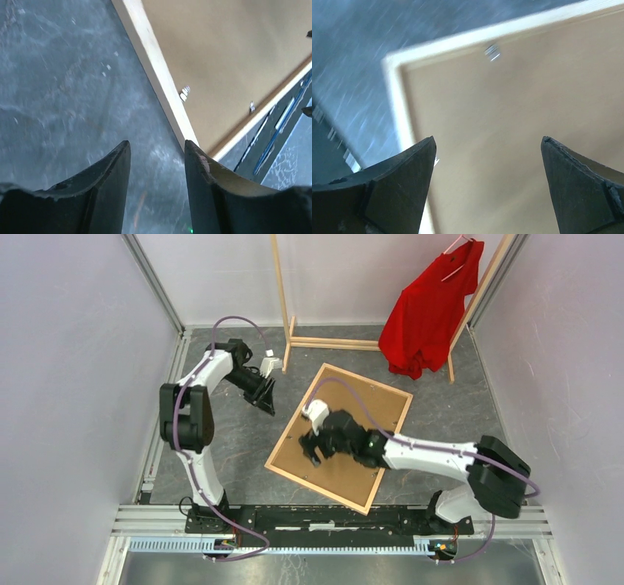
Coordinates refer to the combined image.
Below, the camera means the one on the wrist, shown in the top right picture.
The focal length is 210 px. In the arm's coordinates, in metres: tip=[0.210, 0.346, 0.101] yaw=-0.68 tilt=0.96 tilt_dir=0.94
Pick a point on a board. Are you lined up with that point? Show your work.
Board: at (528, 98)
Where the gripper would land, going straight down: (495, 138)
Gap right in the image ~ 0.039 m
Gap up in the image ~ 0.046 m
Image right, in the arm's axes = (cos(yaw), sin(yaw)) = (cos(-0.68), sin(-0.68)) = (0.778, -0.629)
Image up, in the arm's axes = (-sin(yaw), cos(yaw)) = (0.629, 0.778)
Move = gap right * image right + gap up * image up = 0.039 * (0.778, -0.629) + 0.046 * (0.629, 0.778) = (0.059, 0.011) m
New position = tip + move = (0.210, 0.346) + (0.059, 0.011) = (0.269, 0.357) m
Distance to move = sqrt(0.059**2 + 0.011**2) = 0.060 m
Lined up (within 0.02 m)? 0.060 >= 0.02, so no
